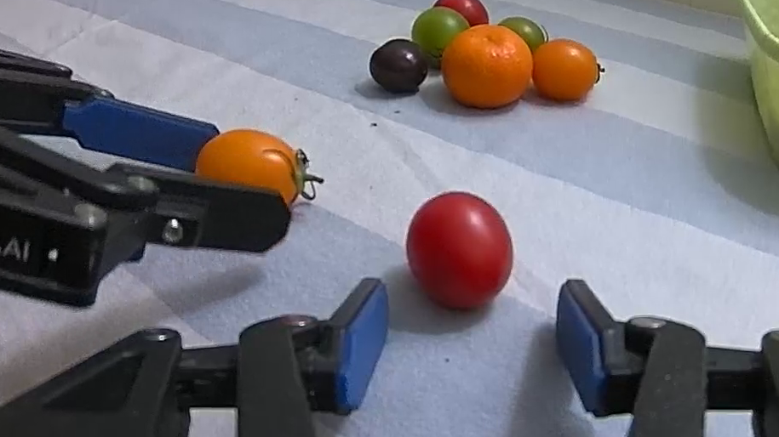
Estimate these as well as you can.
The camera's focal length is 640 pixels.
If the robot picked up the small orange tomato seen at (x=564, y=70), it would carry it to the dark plum by moving it to the left in the frame.
toward the red tomato seen at (x=460, y=251), the camera-relative depth direction for the small orange tomato seen at (x=564, y=70): closer
toward the red tomato seen at (x=460, y=251), the camera-relative depth direction for the dark plum: closer
the red tomato seen at (x=460, y=251) is the destination; in depth from the camera, the mandarin goes closer
the on-screen vertical direction for getting the mandarin to the red tomato seen at (x=460, y=251) is down
